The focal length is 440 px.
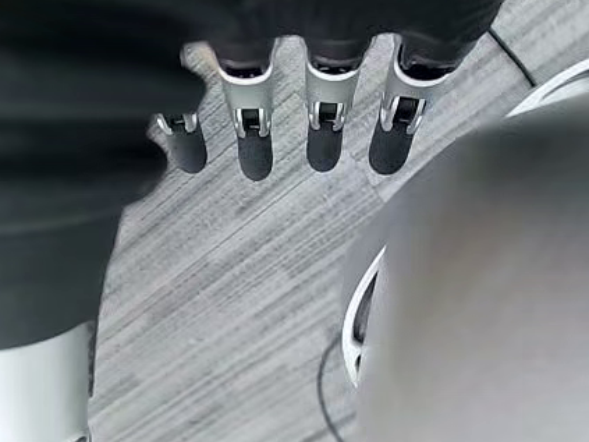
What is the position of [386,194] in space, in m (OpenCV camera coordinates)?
(0.123, -0.034, 0.628)

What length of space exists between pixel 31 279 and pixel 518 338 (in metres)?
0.11

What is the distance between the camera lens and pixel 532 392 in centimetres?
11.3

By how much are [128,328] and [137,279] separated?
3.27 inches

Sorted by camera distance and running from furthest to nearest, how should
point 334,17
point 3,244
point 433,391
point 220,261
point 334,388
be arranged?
1. point 220,261
2. point 334,388
3. point 433,391
4. point 334,17
5. point 3,244

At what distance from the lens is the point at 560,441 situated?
10.6 cm

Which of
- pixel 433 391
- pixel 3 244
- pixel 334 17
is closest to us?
pixel 3 244

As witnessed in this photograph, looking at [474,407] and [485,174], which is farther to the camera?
[485,174]

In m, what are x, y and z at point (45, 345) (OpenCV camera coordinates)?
(-0.042, 0.021, 0.068)

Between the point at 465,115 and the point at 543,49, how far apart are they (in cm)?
11.1

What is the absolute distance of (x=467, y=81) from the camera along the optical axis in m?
0.62

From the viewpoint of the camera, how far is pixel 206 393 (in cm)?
64.7

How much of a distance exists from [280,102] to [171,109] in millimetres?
624

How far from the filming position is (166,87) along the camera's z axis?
0.07 meters

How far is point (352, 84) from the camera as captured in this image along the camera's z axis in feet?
0.46

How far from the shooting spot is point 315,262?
637 mm

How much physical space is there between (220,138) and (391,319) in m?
0.57

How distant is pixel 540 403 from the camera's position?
11.1 centimetres

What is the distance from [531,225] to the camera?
4.96 inches

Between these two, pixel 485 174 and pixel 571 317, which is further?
pixel 485 174

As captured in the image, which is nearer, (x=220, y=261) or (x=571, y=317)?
(x=571, y=317)

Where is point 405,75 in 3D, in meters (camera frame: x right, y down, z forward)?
(0.030, -0.039, 0.131)

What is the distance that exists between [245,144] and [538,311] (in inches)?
4.17
